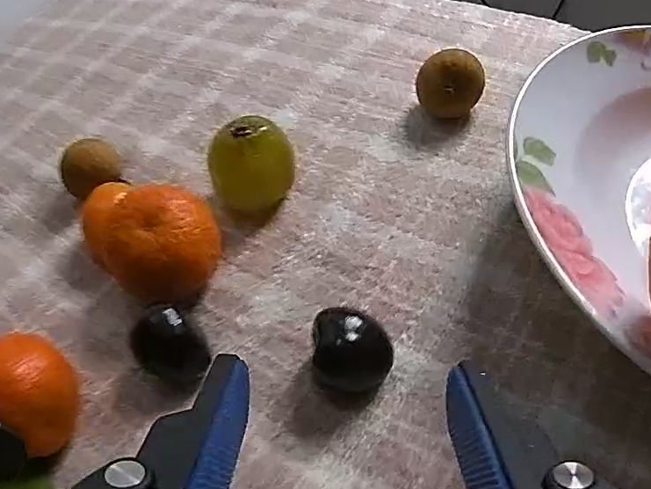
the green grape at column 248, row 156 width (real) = 3.1 centimeters
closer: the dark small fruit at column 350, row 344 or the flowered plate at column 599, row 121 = the dark small fruit
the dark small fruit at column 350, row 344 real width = 2.1 centimeters
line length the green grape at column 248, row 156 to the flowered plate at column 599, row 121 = 12.9 centimeters
